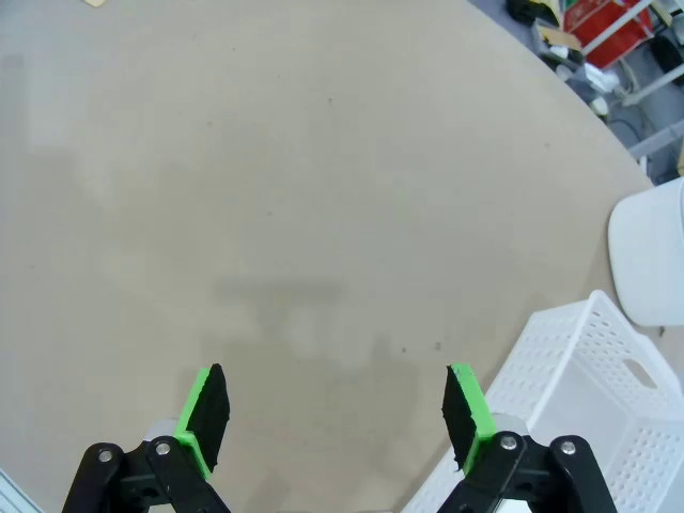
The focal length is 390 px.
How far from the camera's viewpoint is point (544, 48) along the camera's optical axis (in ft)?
4.794

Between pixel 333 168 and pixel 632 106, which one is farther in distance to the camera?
pixel 632 106

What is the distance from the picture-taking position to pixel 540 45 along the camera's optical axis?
57.88 inches

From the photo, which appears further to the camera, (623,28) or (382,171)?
(623,28)

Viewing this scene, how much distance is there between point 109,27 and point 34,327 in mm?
250

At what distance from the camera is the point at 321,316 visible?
0.250 m

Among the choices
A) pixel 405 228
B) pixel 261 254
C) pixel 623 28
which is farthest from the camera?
pixel 623 28

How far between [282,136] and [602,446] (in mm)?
386

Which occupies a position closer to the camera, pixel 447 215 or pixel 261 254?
pixel 261 254

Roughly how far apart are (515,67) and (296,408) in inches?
13.86

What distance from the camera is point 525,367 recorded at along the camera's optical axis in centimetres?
23.9

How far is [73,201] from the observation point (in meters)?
0.225

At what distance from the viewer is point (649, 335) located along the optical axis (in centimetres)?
31.0

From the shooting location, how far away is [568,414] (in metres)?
0.275

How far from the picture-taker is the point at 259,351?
239 millimetres

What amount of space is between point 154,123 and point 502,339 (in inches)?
11.88

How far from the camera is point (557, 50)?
4.759 ft

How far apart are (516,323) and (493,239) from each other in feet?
0.220

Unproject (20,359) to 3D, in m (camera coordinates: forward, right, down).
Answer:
(0.203, -0.230, 0.067)

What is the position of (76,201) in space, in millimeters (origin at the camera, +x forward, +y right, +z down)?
(226, -187, -45)

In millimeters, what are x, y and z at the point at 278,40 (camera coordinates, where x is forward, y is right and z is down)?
(270, -51, -179)

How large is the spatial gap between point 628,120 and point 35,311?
2438 millimetres

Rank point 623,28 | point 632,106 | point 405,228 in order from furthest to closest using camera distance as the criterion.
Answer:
point 632,106 > point 623,28 > point 405,228
